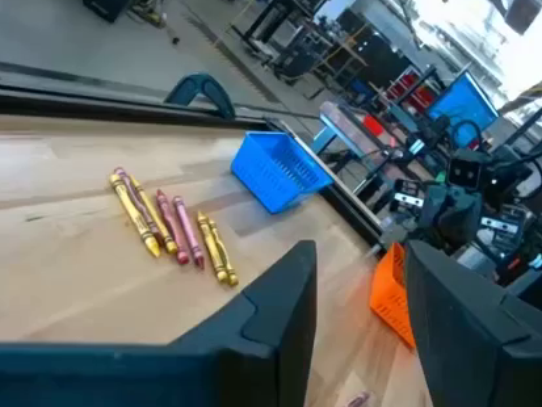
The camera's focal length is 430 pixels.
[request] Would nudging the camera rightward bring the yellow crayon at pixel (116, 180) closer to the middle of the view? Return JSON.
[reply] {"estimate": "no"}
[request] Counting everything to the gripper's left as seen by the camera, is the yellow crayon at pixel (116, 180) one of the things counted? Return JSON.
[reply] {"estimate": "yes"}
